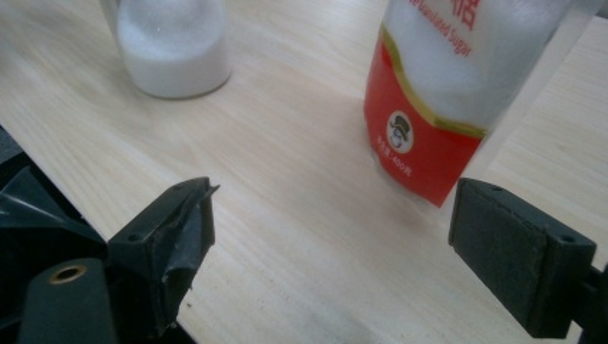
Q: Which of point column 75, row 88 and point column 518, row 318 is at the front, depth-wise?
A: Point column 518, row 318
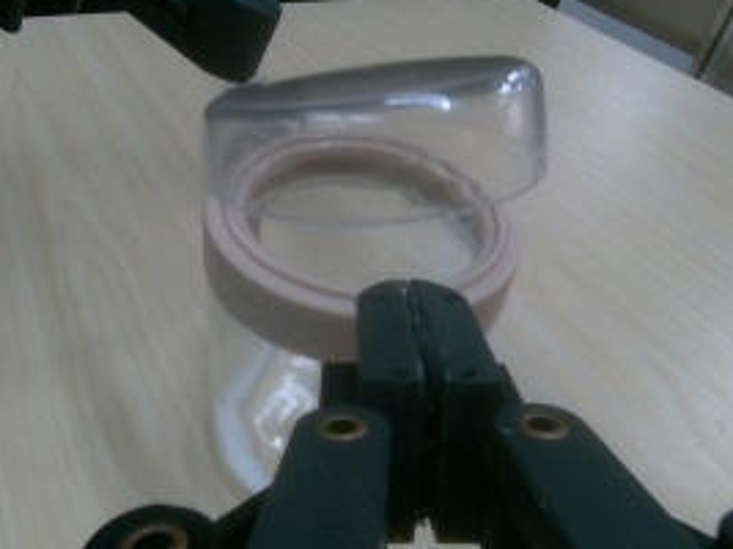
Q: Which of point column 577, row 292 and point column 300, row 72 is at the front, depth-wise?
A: Point column 577, row 292
